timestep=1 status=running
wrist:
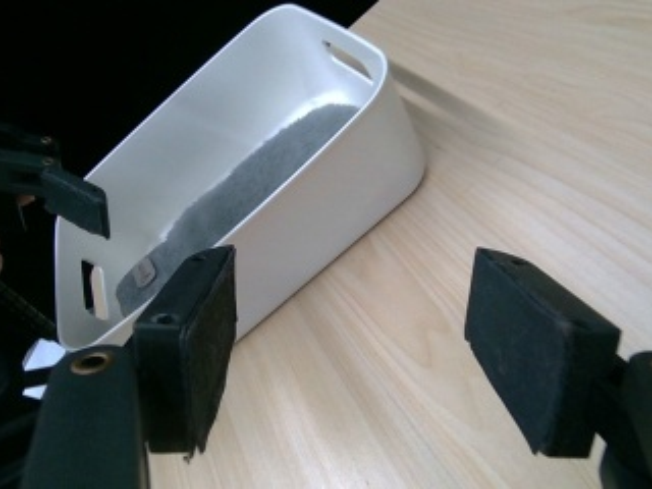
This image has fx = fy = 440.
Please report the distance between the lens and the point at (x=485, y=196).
11.6 inches

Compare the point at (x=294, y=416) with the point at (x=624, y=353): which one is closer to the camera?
the point at (x=624, y=353)

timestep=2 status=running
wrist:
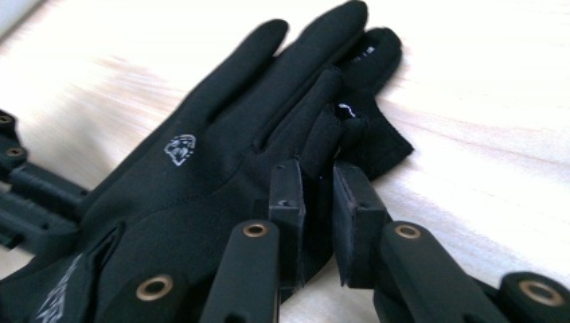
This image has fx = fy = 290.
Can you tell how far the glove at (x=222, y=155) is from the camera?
4.6 inches

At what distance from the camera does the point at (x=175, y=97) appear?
7.5 inches

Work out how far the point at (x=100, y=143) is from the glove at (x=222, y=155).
4.9 inches

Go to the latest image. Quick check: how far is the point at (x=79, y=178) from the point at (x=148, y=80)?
3.2 inches

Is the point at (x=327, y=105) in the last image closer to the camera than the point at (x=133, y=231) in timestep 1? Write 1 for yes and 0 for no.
1

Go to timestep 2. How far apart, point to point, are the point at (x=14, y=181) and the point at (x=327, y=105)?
6.3 inches

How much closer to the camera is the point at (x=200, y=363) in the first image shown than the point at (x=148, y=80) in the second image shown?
5.6 inches

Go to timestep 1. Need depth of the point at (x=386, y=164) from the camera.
11.1 inches

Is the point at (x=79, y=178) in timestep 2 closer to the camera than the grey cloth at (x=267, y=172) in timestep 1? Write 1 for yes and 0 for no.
1

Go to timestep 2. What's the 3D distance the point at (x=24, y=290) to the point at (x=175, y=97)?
4.8 inches

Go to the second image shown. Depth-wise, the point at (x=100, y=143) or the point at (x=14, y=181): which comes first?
the point at (x=14, y=181)

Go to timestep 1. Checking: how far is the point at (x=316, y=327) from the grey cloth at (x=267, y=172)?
4.5 inches

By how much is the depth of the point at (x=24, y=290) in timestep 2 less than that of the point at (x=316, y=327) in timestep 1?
7.7 inches

